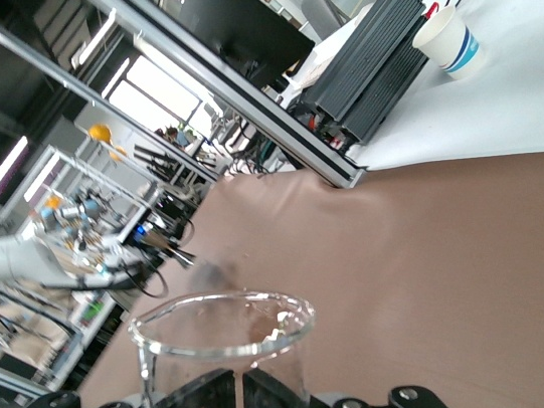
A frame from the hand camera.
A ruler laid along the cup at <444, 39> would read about 10.1 cm.
